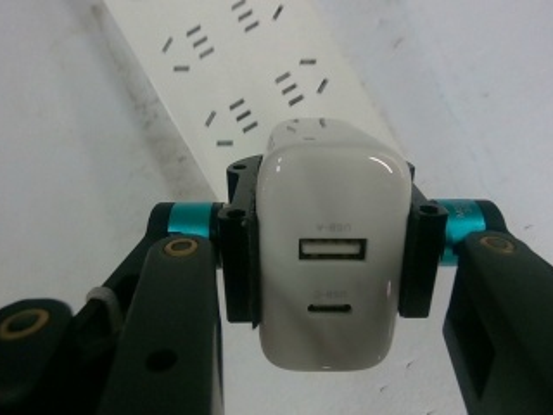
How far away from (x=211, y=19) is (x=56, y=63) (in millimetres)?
99

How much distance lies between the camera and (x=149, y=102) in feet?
0.690

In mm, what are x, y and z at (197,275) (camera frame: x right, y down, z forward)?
(-14, 12, 69)

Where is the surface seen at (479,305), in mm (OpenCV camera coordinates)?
(37, 18, 67)

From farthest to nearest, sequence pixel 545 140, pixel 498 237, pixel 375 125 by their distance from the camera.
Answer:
pixel 545 140, pixel 375 125, pixel 498 237

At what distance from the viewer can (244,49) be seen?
0.179 metres

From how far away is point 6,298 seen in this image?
211 mm

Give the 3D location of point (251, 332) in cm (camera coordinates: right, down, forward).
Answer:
(-1.3, 6.8, 20.4)

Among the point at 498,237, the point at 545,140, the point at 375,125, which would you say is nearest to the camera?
the point at 498,237

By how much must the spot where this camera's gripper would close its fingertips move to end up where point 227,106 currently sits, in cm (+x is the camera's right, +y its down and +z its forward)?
(-3.5, -5.4, 6.7)

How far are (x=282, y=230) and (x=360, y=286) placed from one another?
0.023 meters

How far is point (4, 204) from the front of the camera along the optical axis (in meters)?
0.213

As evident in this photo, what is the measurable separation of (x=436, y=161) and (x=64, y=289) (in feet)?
0.708

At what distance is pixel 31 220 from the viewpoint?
21.2cm

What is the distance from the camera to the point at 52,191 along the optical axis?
0.695 ft

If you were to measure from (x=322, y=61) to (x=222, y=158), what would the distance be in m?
0.066

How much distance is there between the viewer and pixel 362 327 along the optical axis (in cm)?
9.4

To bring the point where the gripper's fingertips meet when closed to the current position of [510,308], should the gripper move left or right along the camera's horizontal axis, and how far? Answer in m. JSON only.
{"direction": "right", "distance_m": 0.026}

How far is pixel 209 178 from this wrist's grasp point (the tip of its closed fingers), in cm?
8.1

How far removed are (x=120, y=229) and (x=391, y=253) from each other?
0.166 metres

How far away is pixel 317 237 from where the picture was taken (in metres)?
0.087

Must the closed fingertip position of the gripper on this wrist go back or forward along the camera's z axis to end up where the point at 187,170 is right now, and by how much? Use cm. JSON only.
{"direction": "forward", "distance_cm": 9.6}

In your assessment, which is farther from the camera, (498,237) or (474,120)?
(474,120)

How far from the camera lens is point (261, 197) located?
85 millimetres

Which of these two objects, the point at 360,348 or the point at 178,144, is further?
the point at 178,144

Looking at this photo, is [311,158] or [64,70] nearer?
[311,158]

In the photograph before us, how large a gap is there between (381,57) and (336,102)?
0.174 feet
